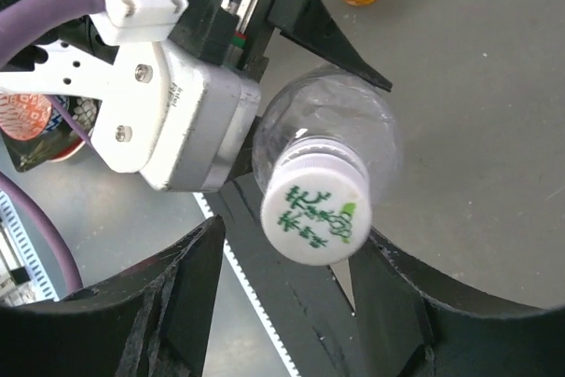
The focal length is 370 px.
Operator: Straight-line check: does the white cap at x=316, y=205 lie within 30 millimeters of the fingertips?
Robot: no
Operator: Would moving the gripper left take it toward the bottle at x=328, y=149?
Robot: no
